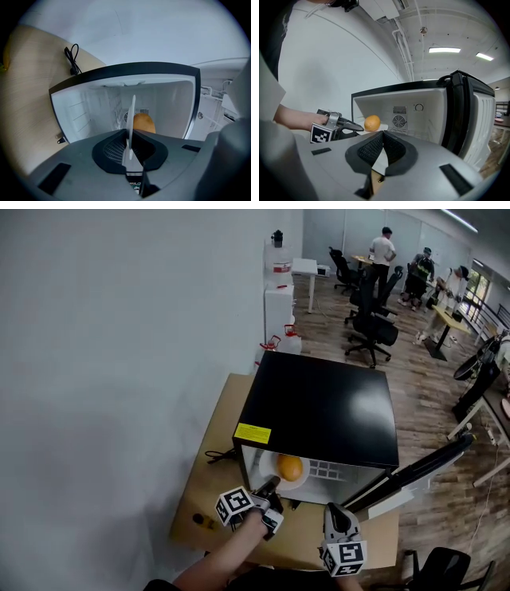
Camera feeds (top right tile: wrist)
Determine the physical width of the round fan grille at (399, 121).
Roughly 81 mm

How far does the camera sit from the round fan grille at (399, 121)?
Roughly 350 mm

